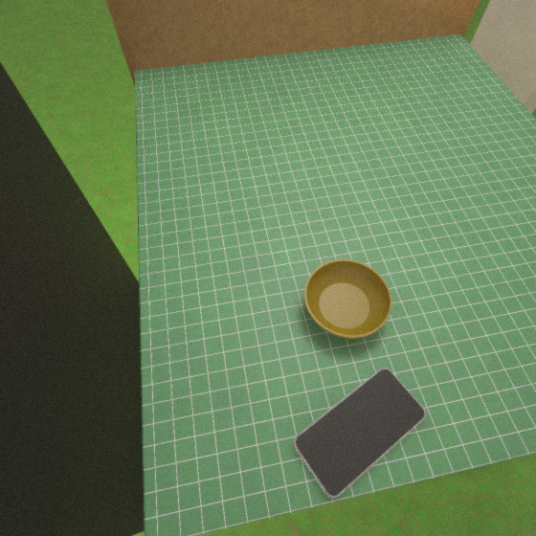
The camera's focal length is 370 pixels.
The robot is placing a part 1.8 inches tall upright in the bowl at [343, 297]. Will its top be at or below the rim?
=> No
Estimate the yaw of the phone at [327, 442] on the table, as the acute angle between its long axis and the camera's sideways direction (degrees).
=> About 35 deg
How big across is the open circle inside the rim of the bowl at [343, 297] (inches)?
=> About 4.1 inches
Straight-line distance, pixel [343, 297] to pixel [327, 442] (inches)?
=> About 7.0 inches
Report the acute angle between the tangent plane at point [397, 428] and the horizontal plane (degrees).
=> About 0 deg
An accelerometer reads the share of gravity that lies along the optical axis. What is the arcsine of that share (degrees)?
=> About 59 deg
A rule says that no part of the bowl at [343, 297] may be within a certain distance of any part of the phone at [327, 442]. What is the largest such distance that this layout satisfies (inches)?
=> About 1.6 inches
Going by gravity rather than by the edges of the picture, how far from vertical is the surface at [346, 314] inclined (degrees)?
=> About 90 deg
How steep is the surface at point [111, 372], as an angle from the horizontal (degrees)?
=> About 90 deg
